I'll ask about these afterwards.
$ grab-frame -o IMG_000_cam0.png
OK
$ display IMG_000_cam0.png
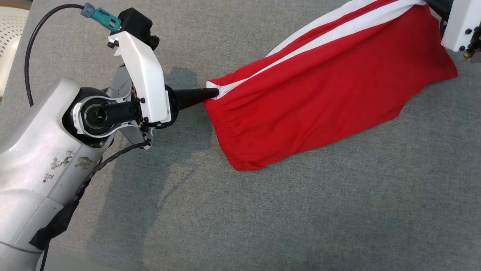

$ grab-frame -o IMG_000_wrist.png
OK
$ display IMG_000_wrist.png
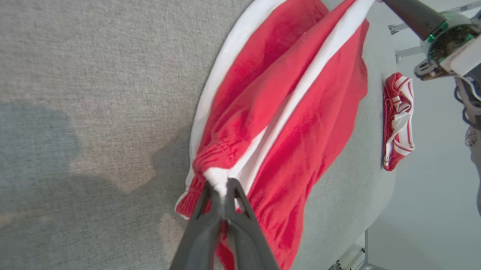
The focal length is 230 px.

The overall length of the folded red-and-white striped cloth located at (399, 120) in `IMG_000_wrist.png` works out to 183 millimeters.
